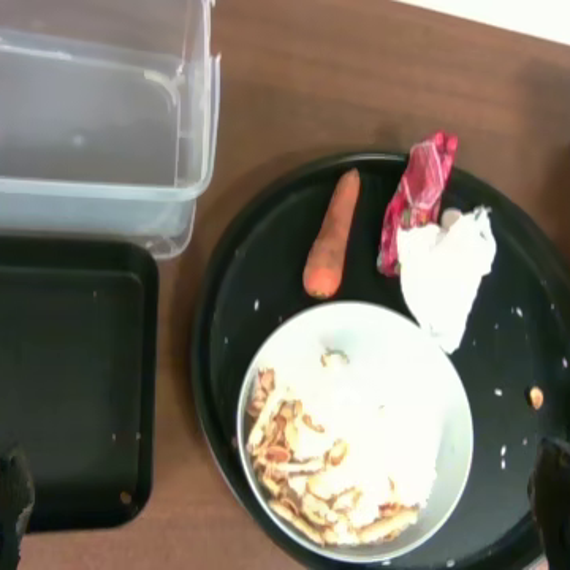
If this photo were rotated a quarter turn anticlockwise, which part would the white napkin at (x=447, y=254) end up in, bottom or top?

top

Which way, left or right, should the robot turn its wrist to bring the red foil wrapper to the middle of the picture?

right

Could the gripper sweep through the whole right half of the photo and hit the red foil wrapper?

yes

